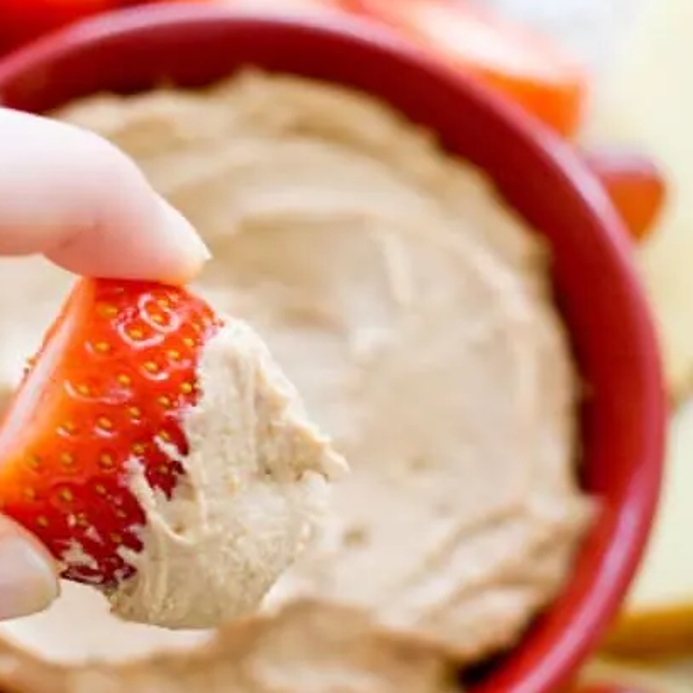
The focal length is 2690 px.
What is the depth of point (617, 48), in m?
0.384
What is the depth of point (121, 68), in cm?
34.7
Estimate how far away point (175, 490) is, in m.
0.268
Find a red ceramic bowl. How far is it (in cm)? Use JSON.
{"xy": [595, 351], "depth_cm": 34.6}
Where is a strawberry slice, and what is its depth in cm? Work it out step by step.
Position in the image: (99, 424)
Opposite edges: (48, 549), (156, 285)
Span in pixels = √((156 - 48)² + (549 - 285)²) = 285 px
True span ≈ 2.8 cm
Depth = focal length · true span / span in pixels = 2690 · 2.8 / 285 = 26.4 cm
